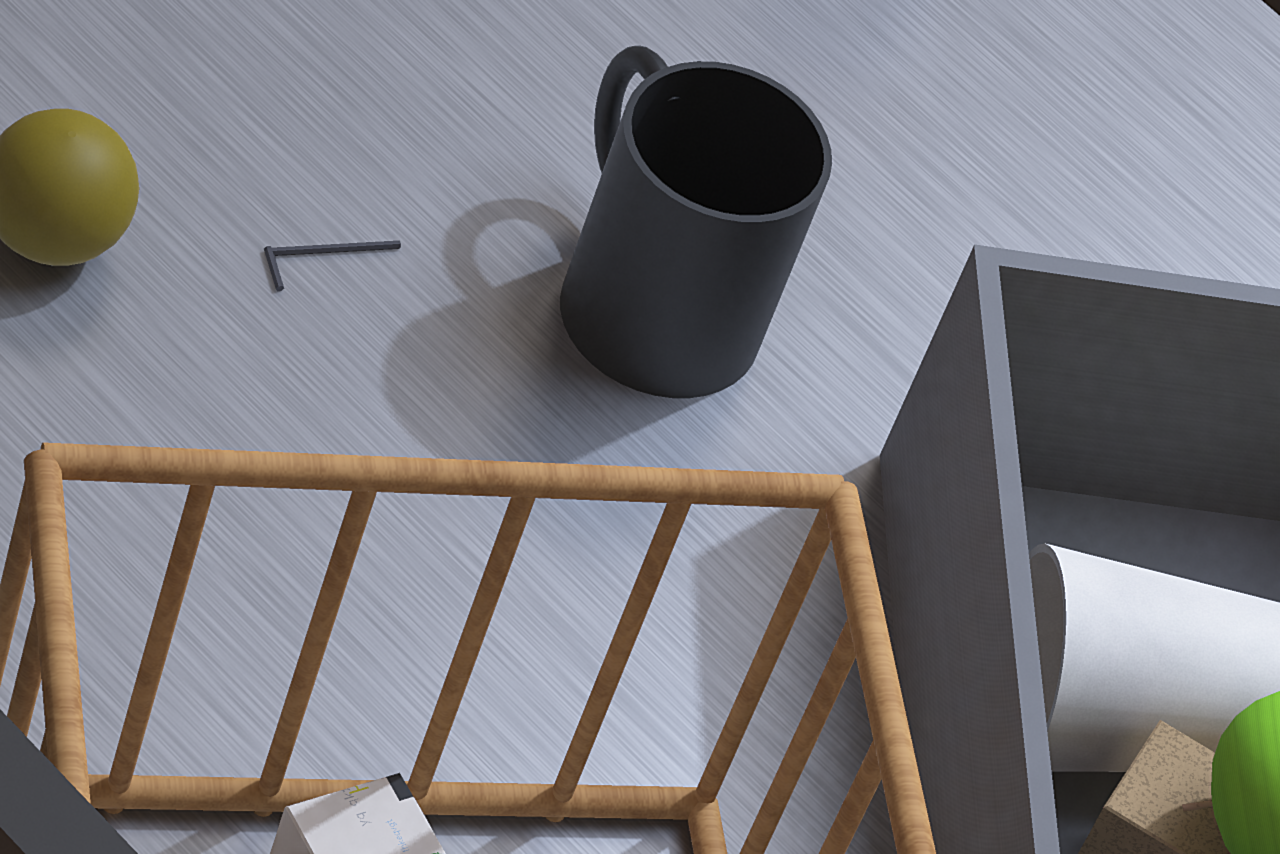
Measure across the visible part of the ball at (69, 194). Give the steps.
True span ≈ 5.5 cm
Edge pixels: (69, 109), (69, 264)
Span in the image = 264 - 109 = 155 px
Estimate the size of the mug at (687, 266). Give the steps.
True span ≈ 12.5 cm
Edge pixels: (661, 396), (728, 64)
Span in the image = sqrt((728 - 661)^2 + (396 - 64)^2) = 339 px
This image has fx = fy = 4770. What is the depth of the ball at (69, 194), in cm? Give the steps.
Depth = focal length * true span / span in the image = 4770 * 5.5 / 155 = 169.3 cm
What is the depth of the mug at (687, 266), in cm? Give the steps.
Depth = focal length * true span / span in the image = 4770 * 12.5 / 339 = 175.9 cm
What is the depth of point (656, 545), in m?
1.515
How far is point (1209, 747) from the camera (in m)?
1.659
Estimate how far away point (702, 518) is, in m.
1.732
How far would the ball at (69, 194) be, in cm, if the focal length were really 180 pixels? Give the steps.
Depth = focal length * true span / span in the image = 180 * 5.5 / 155 = 6.4 cm
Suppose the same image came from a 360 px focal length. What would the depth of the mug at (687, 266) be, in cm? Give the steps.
Depth = focal length * true span / span in the image = 360 * 12.5 / 339 = 13.3 cm
